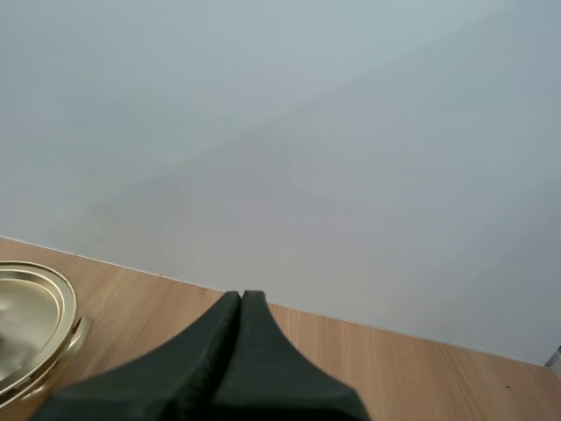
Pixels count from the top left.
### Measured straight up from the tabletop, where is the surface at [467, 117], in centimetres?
~32.0cm

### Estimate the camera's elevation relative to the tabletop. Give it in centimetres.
~36.8cm

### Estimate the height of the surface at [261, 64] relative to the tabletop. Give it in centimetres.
~32.6cm

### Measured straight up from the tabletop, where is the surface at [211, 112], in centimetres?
~26.4cm

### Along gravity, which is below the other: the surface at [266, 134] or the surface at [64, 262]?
The surface at [64, 262]

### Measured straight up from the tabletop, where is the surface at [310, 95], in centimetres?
~30.6cm

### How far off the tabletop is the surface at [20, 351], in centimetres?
~7.2cm

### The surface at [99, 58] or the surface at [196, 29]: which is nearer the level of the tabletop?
The surface at [99, 58]

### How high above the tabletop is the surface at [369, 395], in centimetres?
~0.0cm

